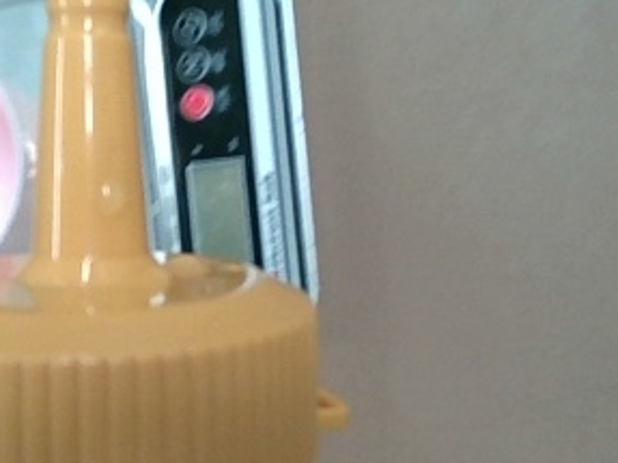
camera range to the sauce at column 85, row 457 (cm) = 6
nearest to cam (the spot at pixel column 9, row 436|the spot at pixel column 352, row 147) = spot at pixel column 9, row 436
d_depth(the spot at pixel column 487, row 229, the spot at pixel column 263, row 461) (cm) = 26
